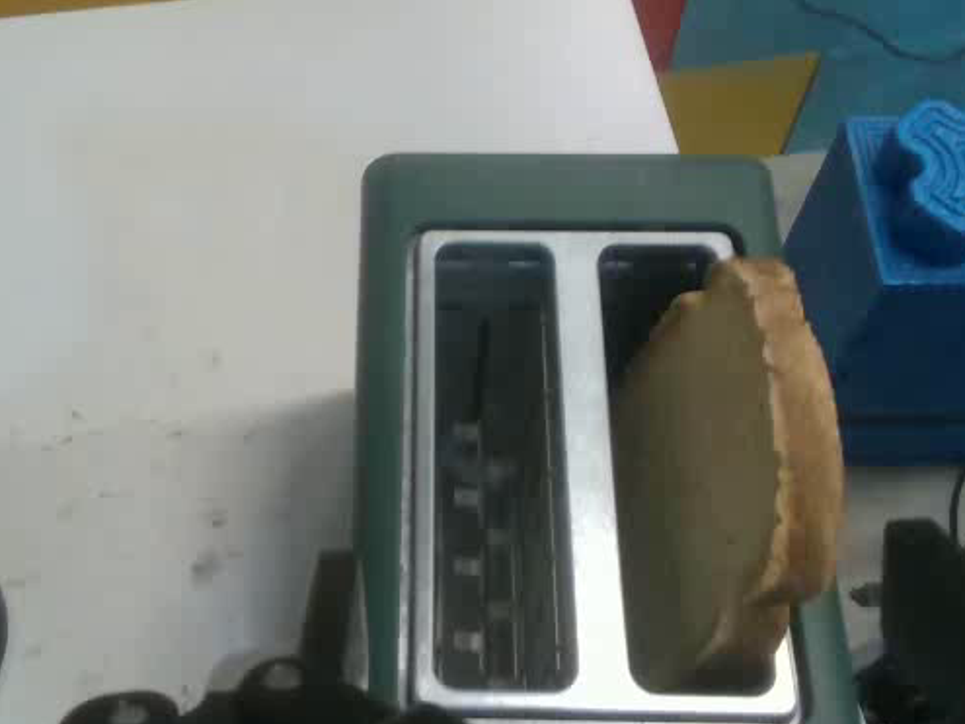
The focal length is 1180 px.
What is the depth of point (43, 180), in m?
0.563
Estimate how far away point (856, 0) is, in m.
1.086
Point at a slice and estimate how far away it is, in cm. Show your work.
Location: (732, 471)
Opposite edges: (722, 262), (738, 691)
Size in the image = √((738 − 722)² + (691 − 262)²) = 429 px
Physical size ≈ 10.8 cm
Distance from the camera = focal length × physical size ÷ size in the image = 1180 × 10.8 ÷ 429 = 29.7 cm
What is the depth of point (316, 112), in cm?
58.4
